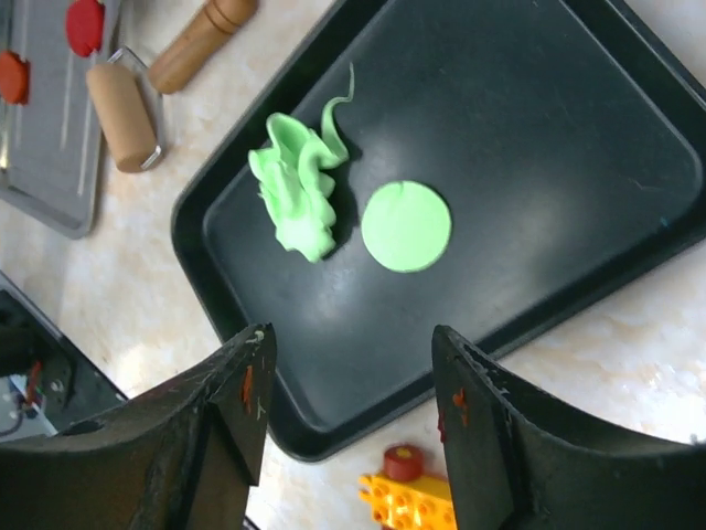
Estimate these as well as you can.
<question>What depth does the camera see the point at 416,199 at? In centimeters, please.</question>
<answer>about 30.5 cm</answer>
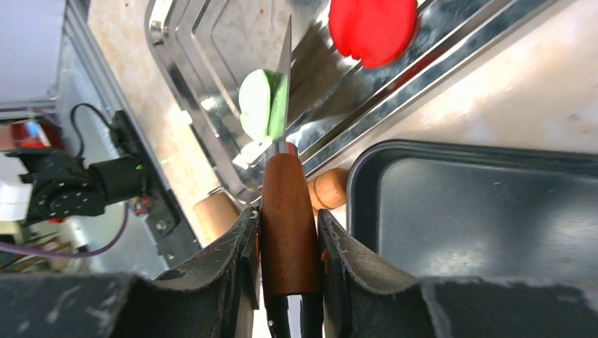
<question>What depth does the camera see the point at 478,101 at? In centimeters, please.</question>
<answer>about 17.1 cm</answer>
